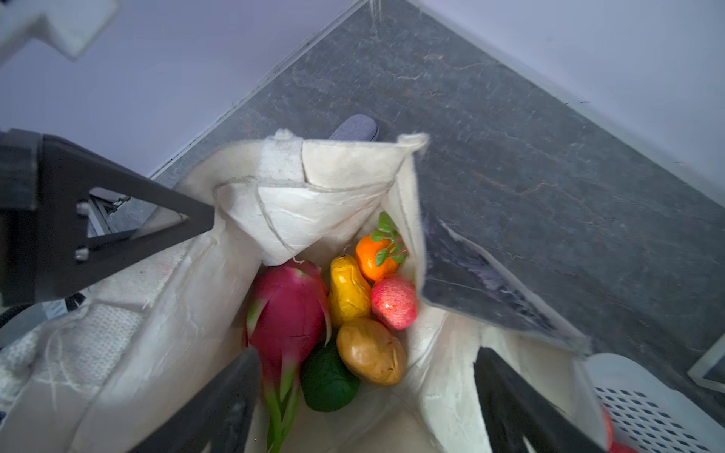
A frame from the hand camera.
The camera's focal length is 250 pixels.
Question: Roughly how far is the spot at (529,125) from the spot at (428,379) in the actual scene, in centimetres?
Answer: 39.5cm

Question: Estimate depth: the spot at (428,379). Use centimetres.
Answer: 26.8cm

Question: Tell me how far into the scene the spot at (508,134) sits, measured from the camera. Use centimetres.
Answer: 41.9cm

